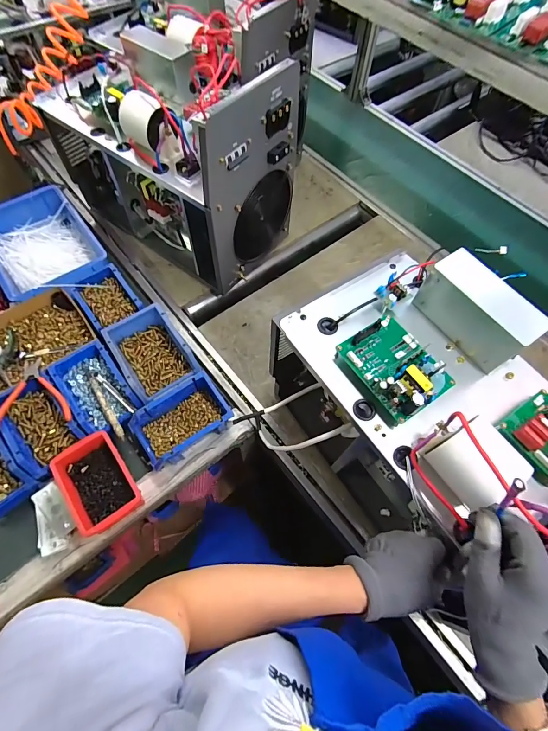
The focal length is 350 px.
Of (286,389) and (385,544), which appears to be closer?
(385,544)

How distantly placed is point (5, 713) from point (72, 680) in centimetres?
2.9

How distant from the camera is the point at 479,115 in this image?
1.23 m

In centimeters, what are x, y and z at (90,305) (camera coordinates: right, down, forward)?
(-37.7, -12.4, 72.9)

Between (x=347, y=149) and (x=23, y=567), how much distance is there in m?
1.32

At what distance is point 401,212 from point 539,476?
0.82m

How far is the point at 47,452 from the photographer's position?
23.91 inches

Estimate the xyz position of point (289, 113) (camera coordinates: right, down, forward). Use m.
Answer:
(0.027, -0.446, 0.627)

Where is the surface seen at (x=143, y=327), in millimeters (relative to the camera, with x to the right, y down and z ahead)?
(-265, -77, 720)

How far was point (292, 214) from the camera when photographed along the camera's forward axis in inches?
37.67

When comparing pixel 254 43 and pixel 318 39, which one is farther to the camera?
pixel 318 39

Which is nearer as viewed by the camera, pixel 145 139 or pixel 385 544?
pixel 385 544

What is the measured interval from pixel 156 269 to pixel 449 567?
0.82 meters

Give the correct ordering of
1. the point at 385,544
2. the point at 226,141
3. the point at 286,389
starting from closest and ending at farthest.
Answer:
the point at 385,544
the point at 226,141
the point at 286,389

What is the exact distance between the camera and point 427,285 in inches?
19.96

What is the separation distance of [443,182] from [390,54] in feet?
2.85

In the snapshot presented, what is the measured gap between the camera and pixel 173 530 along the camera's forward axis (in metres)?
0.92

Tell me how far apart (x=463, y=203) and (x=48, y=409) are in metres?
1.25

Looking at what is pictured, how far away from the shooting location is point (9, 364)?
0.68 metres

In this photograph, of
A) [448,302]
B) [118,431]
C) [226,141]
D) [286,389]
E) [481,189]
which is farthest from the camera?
[481,189]

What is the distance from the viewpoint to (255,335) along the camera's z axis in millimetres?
796

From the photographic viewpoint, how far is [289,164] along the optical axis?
0.73m

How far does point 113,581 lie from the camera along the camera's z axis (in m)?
0.87
